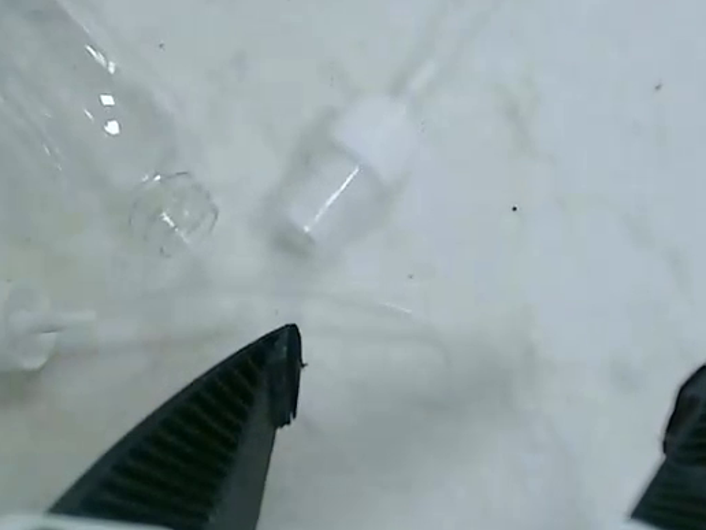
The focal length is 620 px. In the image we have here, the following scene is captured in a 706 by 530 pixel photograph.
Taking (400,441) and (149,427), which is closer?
(149,427)

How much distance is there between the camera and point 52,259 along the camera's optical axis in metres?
0.172

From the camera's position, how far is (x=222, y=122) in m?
0.178

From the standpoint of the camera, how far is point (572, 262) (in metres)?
0.163

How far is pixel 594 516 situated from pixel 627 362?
0.038m

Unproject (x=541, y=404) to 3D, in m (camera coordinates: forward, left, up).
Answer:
(0.156, -0.047, -0.035)

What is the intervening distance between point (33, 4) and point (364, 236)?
129 millimetres

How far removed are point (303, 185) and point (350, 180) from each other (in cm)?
1.3

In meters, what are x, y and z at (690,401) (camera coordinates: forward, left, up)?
(0.108, -0.058, -0.023)

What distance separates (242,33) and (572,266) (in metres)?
0.116

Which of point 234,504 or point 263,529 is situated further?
point 263,529

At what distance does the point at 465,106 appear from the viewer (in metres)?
0.174

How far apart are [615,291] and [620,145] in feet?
0.131

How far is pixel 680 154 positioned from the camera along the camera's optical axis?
0.549 feet

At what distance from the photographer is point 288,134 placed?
0.577 ft

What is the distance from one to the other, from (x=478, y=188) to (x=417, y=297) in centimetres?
3.4

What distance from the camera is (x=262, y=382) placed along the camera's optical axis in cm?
11.4

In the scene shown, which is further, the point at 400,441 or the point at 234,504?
the point at 400,441

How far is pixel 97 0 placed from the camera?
19.0 centimetres

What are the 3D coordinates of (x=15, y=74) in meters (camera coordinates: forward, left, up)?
(0.186, 0.103, 0.058)

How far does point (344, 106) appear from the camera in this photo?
0.177m
